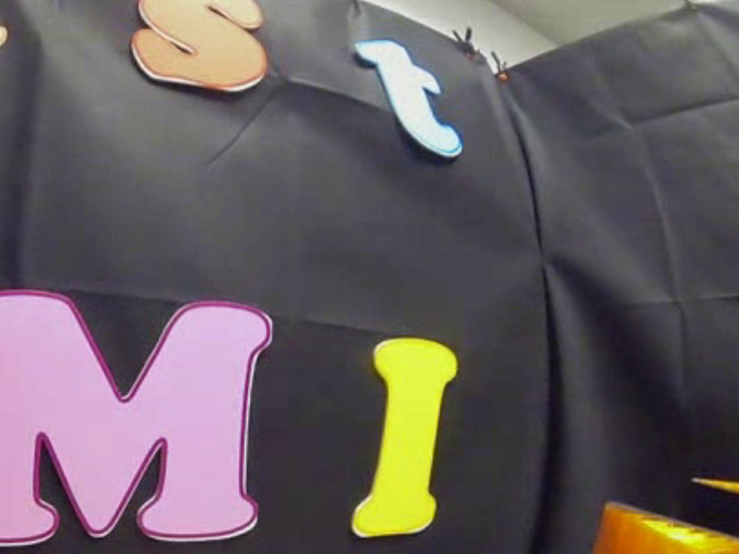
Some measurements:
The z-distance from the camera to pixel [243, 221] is 755 mm.
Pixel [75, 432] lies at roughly 553 mm from the camera.
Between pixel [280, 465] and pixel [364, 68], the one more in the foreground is pixel [280, 465].
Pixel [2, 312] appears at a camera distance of 534 mm.
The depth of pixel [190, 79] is 798 mm.
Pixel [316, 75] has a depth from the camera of 981 mm.
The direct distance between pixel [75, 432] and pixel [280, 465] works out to 266 mm.
